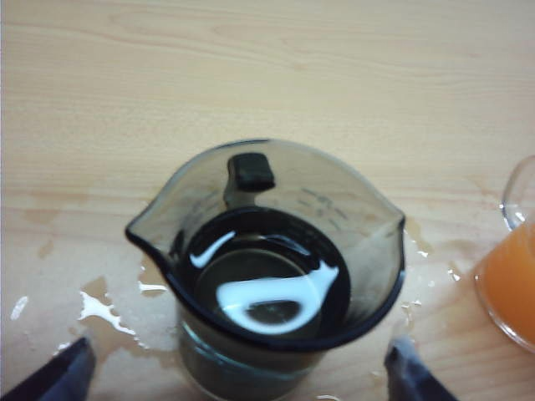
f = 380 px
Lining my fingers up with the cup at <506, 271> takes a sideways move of 0.099 m to the right.
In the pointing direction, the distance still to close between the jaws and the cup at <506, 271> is 0.053 m.
